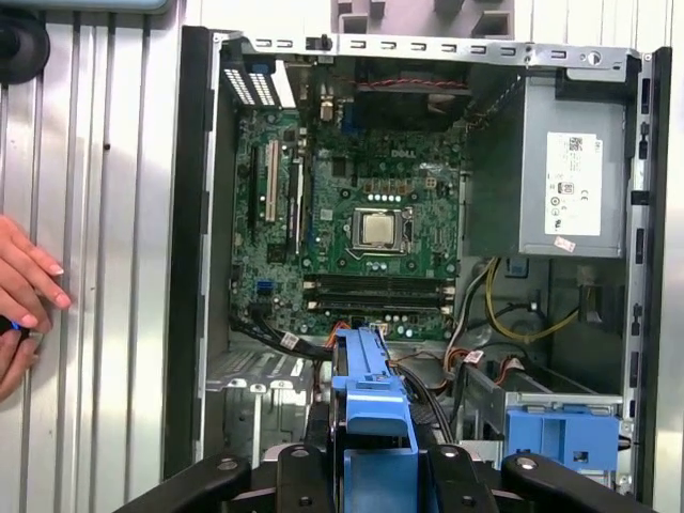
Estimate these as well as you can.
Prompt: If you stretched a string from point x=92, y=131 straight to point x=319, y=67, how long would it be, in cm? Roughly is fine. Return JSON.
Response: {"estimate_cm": 30}

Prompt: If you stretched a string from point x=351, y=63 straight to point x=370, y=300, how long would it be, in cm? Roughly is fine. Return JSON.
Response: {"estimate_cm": 24}

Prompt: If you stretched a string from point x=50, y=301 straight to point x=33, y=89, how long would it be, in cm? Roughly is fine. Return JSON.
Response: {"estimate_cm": 25}

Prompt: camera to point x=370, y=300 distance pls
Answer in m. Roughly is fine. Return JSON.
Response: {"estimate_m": 0.46}

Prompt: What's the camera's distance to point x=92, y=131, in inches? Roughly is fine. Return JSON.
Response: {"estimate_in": 19}

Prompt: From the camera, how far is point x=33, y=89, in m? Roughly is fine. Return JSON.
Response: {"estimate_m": 0.48}

